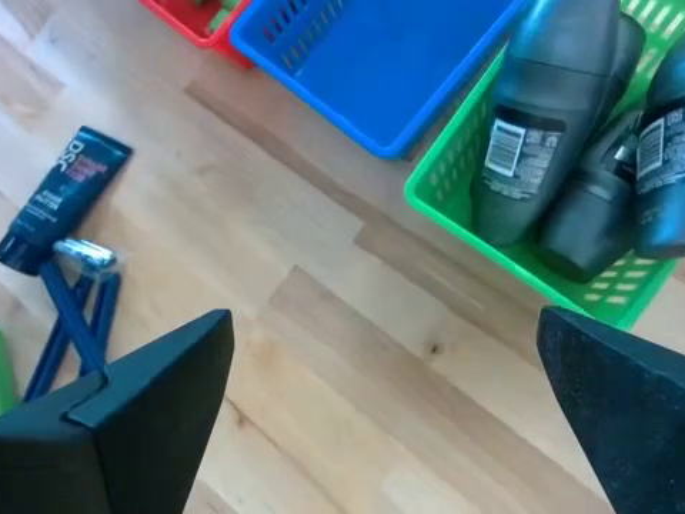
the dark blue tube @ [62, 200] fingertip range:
27.4 cm
